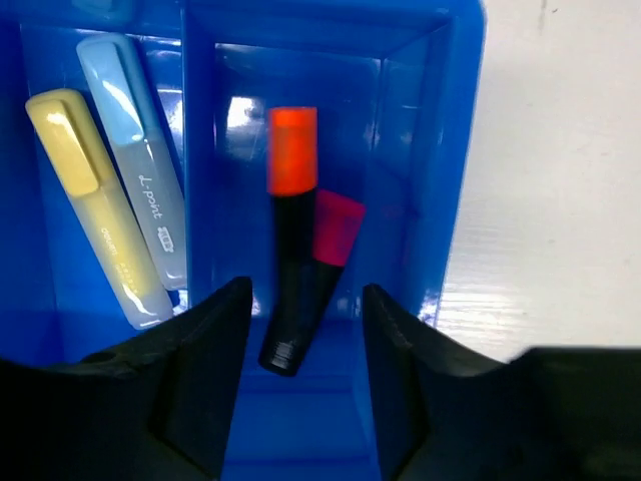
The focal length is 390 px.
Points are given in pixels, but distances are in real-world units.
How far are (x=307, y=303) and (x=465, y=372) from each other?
0.467 feet

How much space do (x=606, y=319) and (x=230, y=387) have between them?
24.7cm

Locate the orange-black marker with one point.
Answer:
(291, 230)

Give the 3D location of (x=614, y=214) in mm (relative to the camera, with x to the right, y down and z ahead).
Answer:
(172, -17, 227)

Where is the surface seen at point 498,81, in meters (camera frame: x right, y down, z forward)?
(0.090, -0.082, 0.197)

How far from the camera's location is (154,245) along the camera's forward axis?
188mm

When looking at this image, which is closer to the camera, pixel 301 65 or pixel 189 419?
pixel 189 419

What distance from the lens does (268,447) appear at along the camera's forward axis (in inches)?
7.24

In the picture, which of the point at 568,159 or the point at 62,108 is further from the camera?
the point at 568,159

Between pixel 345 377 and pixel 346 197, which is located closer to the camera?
pixel 346 197

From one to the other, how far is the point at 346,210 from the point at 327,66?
6.8 cm

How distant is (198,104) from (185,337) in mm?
104

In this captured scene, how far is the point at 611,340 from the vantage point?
25.5 centimetres

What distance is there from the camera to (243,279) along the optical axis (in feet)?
0.481

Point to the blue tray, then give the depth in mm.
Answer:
(461, 150), 124 mm

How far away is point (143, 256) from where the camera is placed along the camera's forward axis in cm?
19.0

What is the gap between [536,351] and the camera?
0.036 meters

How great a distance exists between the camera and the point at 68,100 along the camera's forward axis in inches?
6.52

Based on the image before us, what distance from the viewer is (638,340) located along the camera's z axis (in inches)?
10.13
